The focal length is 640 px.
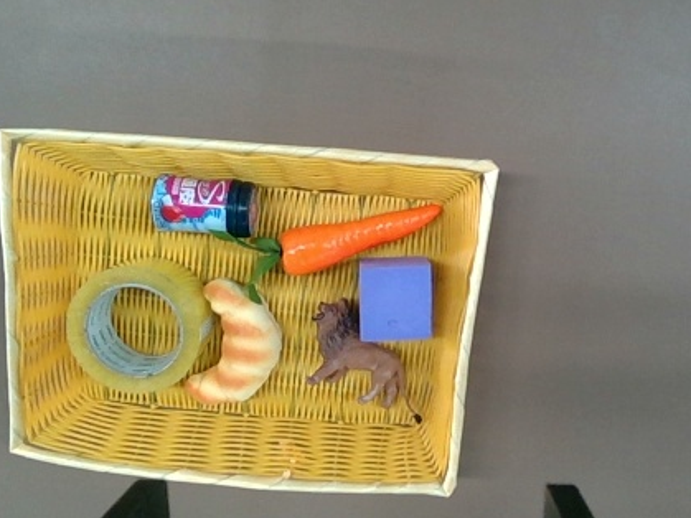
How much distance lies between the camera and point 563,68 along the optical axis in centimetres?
54.3

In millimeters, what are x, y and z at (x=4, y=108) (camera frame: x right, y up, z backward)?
(-294, 131, -580)

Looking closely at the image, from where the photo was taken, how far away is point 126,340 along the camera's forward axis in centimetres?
60.6

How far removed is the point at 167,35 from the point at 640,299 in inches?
19.07

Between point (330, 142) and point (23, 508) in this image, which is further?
point (23, 508)

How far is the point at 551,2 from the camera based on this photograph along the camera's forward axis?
21.02 inches

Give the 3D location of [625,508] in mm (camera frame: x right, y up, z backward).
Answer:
(281, -251, -611)

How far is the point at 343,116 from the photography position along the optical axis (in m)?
0.562

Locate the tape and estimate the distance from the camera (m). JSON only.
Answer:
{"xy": [84, 340], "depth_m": 0.556}

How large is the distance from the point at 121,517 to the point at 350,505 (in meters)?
0.533

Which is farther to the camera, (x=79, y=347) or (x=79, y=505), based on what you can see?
(x=79, y=505)

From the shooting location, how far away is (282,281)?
0.587m

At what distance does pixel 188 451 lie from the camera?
1.917 ft

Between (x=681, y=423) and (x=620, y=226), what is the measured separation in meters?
0.207

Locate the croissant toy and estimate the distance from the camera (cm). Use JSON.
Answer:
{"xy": [239, 347], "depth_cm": 56.3}

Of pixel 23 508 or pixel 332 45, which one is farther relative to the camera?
pixel 23 508

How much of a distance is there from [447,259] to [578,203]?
0.131m

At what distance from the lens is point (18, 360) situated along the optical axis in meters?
0.556

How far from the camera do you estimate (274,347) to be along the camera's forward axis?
1.878ft
